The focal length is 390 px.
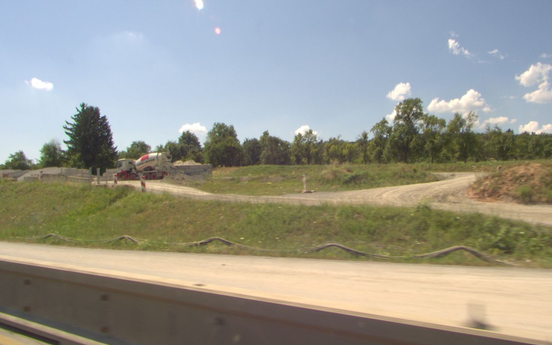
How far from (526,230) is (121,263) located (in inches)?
477

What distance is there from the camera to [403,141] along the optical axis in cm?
7606

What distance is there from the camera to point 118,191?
26691mm

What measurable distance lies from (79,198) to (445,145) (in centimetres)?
6481

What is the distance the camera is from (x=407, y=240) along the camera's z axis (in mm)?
13391

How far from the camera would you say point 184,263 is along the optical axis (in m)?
9.91

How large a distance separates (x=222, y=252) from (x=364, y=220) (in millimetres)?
6049

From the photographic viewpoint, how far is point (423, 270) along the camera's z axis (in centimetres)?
871

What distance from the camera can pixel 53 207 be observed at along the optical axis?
2715 centimetres

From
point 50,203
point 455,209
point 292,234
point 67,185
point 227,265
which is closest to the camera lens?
point 227,265

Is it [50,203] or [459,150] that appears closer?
[50,203]

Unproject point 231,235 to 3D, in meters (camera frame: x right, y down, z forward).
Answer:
(-1.84, 2.54, 16.26)

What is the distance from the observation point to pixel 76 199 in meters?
27.7

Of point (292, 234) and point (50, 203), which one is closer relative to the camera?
point (292, 234)

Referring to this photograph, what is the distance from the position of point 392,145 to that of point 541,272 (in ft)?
234

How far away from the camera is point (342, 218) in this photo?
15845mm

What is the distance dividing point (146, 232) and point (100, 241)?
3.01m

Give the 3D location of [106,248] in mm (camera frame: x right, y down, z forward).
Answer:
(-6296, 2733, 14624)

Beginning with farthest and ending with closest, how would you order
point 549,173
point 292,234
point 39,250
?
1. point 549,173
2. point 292,234
3. point 39,250

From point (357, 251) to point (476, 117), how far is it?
64758 mm

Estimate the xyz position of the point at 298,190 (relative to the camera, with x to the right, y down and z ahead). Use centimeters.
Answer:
(174, 128, 2931)

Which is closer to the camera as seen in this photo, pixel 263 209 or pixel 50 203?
pixel 263 209

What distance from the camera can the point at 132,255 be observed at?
11.9 meters
